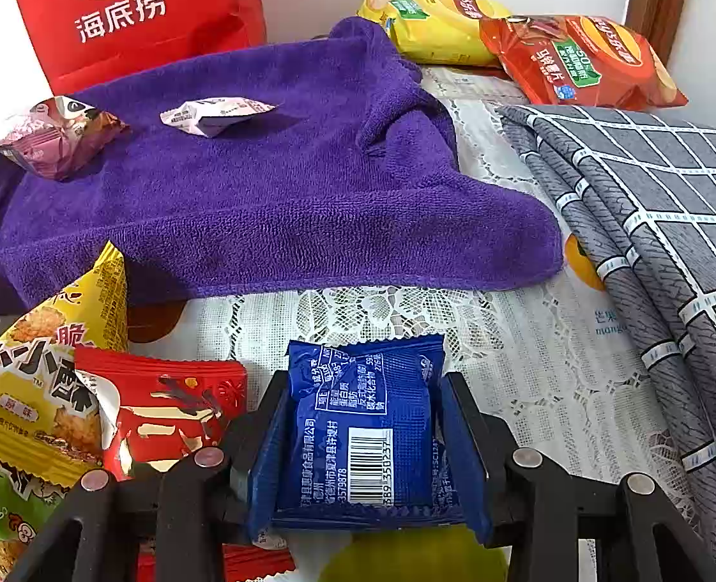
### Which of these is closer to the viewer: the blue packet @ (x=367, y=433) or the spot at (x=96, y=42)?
The blue packet @ (x=367, y=433)

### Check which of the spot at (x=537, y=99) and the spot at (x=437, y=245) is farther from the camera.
The spot at (x=537, y=99)

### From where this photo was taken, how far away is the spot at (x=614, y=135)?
17.8 cm

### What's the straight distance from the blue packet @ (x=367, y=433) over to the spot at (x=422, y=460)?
1.7 cm

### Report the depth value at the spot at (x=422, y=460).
9.7 cm

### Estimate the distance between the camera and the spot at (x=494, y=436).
8.4 cm

